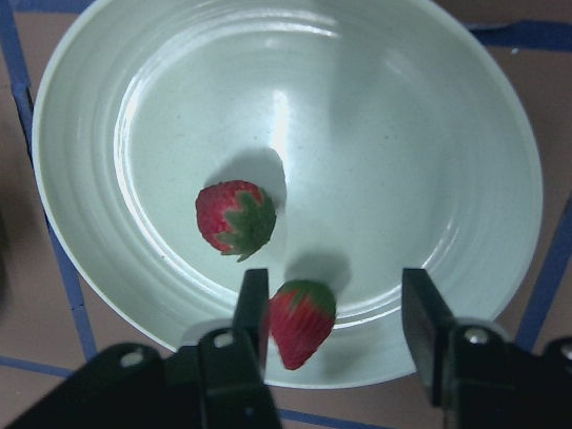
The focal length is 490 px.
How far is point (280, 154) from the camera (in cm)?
20.1
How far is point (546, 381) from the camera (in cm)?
10.0
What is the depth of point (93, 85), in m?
0.18
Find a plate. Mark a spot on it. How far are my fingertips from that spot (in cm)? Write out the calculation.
Where the fingertips would meet: at (336, 295), depth ≈ 15.9 cm
Plate: at (289, 71), depth ≈ 18.1 cm
Ahead = object depth - fingertip depth = 18.1 - 15.9 = 2.2 cm
Right of the fingertips ≈ -1.6 cm
Down from the fingertips ≈ -7.7 cm
Distance = √(ahead² + right² + down²) = √(2.2² + (-1.6)² + (-7.7)²) = 8.2 cm
